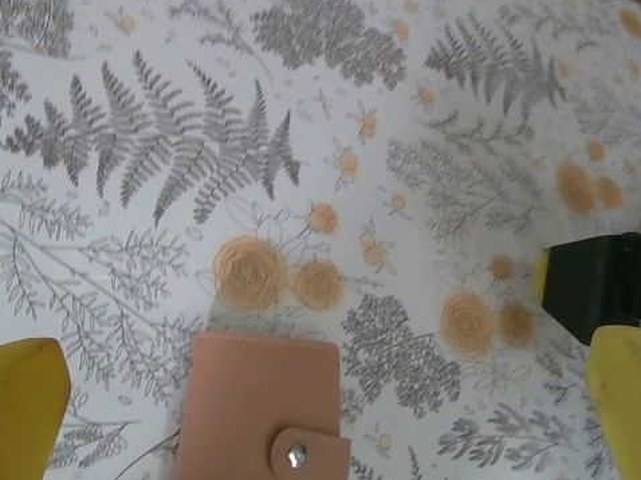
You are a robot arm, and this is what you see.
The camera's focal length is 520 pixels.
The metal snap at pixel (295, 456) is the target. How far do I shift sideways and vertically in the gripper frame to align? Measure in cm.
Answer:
left by 1, then down by 15
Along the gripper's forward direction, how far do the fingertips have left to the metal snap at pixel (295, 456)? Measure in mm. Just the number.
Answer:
84
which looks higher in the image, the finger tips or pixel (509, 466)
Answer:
the finger tips
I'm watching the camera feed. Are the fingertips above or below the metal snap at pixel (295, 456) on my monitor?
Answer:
above
